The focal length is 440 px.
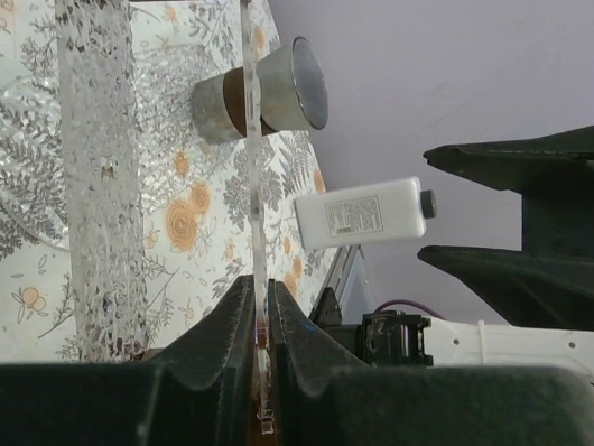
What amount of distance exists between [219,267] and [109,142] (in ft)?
0.919

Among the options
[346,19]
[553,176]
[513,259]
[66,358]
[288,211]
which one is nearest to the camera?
[513,259]

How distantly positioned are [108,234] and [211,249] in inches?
10.64

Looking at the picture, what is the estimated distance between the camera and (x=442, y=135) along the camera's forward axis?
0.717 metres

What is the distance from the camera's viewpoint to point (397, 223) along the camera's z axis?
0.562 metres

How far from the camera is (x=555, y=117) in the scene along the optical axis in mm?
664

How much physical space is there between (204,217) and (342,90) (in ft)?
1.318

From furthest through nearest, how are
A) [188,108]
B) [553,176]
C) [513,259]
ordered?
[188,108] > [553,176] > [513,259]

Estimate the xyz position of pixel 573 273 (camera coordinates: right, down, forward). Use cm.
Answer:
(10.7, 2.0, 17.7)

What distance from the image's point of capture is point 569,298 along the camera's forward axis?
20.7 cm

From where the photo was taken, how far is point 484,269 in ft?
0.617

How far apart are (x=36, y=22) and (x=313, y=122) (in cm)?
22.1

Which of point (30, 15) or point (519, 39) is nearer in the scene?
point (30, 15)

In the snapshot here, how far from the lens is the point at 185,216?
1.270 ft

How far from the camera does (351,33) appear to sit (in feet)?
2.199

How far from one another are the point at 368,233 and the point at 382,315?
0.106m

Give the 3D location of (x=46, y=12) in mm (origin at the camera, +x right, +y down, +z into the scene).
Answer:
(-166, -139, 280)

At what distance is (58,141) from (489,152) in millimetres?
251

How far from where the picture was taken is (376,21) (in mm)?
656

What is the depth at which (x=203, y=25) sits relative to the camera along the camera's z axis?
45.8cm

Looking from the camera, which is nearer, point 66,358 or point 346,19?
point 66,358

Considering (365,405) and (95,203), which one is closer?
(365,405)

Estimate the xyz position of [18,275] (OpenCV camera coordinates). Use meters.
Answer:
(-0.160, 0.030, 0.239)
